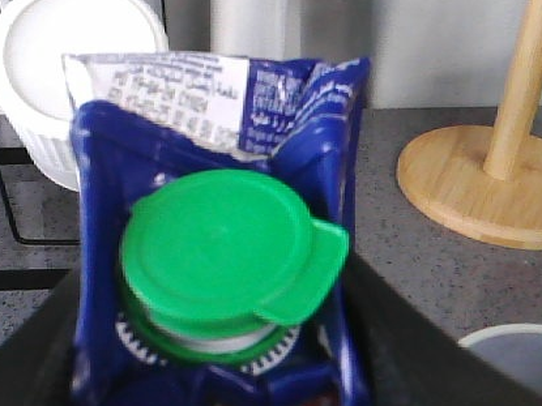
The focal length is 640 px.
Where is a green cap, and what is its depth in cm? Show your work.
Location: (227, 256)
Edges: (124, 270), (347, 233)
Size in the image = √((347 - 124)² + (270 - 233)²) = 226 px
Actual size ≈ 3.3 cm
Depth = focal length · actual size / size in the image = 640 · 3.3 / 226 = 9.3 cm
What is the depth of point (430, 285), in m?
0.36
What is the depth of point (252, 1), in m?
0.46
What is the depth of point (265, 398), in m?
0.09
